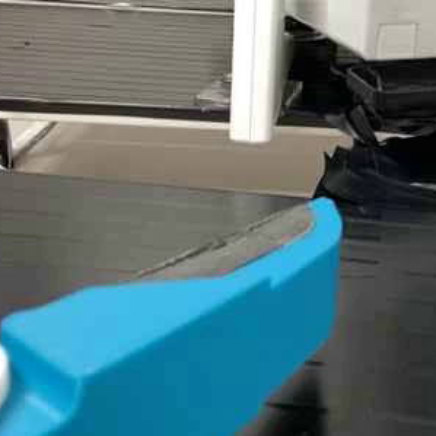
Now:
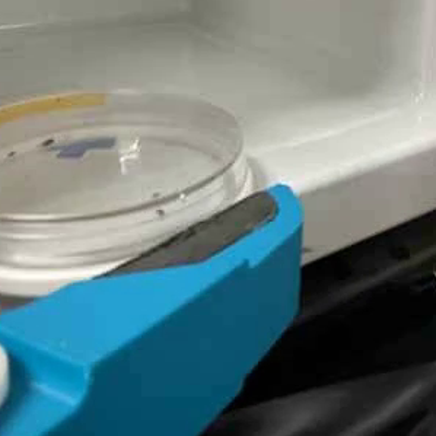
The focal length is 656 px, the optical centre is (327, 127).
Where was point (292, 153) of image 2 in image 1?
out of view
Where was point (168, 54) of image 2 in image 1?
out of view
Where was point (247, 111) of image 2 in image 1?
out of view
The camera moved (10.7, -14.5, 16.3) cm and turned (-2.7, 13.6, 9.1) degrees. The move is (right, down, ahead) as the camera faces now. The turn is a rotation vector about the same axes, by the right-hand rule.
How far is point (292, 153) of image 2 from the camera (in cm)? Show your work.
Match in image 1: out of view, so can't triangulate
Depth by eye ≈ 25.7 cm
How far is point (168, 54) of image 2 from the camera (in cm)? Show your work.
Match in image 1: out of view, so can't triangulate
Depth by eye ≈ 37.1 cm
